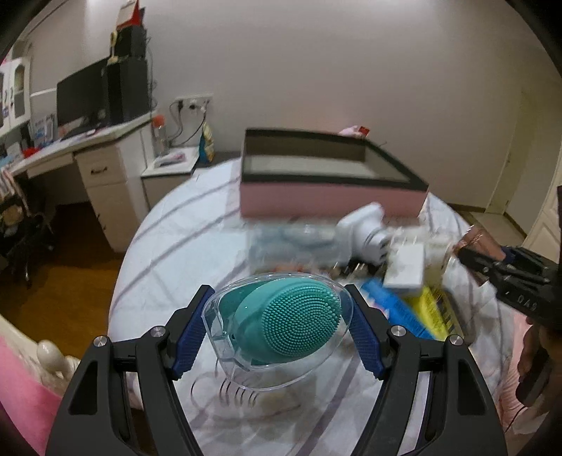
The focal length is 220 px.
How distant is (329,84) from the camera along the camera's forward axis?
44.50 inches

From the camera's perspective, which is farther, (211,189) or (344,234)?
(211,189)

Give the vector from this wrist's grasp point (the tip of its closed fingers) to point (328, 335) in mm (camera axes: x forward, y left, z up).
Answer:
(-42, -24, -13)

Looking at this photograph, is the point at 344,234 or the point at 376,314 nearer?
the point at 376,314

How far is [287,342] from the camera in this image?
0.083m

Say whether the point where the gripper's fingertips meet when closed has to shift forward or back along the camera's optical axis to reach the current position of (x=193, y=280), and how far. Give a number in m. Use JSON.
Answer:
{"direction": "forward", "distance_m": 0.051}

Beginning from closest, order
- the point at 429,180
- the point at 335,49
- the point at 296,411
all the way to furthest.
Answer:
the point at 296,411 < the point at 335,49 < the point at 429,180

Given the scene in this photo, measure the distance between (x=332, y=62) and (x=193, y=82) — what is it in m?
0.875

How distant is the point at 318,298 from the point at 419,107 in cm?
189.5

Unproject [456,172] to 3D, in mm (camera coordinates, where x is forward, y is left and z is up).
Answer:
(1617, -1901, 617)

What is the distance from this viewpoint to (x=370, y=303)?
0.552 ft

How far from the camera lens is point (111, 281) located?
936 millimetres

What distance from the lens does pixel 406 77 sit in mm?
1075

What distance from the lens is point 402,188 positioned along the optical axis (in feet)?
0.866

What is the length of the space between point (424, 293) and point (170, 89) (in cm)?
150.2

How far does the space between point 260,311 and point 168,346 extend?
4.0cm

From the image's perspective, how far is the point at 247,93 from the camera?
3.699 feet

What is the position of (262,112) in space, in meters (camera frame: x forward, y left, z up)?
(1.220, 0.079, 0.746)

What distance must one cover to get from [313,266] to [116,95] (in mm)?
1224

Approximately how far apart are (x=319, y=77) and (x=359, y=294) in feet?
4.706

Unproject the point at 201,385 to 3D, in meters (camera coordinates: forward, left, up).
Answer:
(0.111, 0.049, -0.104)

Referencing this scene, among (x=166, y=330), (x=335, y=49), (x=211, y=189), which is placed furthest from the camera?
(x=335, y=49)

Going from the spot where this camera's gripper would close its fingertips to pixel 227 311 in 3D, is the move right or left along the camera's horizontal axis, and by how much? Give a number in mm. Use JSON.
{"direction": "left", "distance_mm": 22}

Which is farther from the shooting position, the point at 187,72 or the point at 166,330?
the point at 187,72

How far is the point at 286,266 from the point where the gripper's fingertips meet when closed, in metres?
0.051

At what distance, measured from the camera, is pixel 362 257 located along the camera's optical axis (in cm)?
19.7

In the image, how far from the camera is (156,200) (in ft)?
3.568
